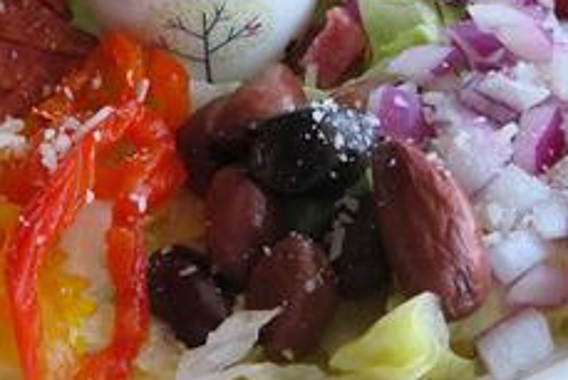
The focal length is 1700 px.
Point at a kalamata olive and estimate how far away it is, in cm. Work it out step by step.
Pixel: (311, 150)
Opposite edges: (249, 162), (375, 137)
Size in pixels = sqrt((375 - 249)**2 + (162 - 137)**2) = 128 px
Physical size ~ 2.8 cm
Distance = focal length * physical size / size in pixels = 1700 * 2.8 / 128 = 37.2 cm
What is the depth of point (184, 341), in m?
0.367
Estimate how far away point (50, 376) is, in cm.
35.3
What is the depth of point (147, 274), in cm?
37.2
